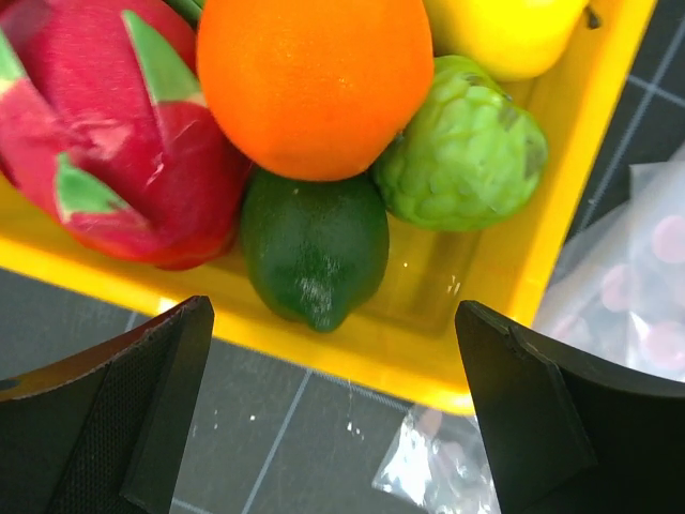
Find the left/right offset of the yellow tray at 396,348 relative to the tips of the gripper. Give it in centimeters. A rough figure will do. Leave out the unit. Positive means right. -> 3
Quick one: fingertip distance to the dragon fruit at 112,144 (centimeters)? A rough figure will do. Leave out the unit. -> 9
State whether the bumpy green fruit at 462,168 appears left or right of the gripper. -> right
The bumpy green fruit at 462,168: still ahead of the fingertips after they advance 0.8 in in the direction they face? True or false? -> true
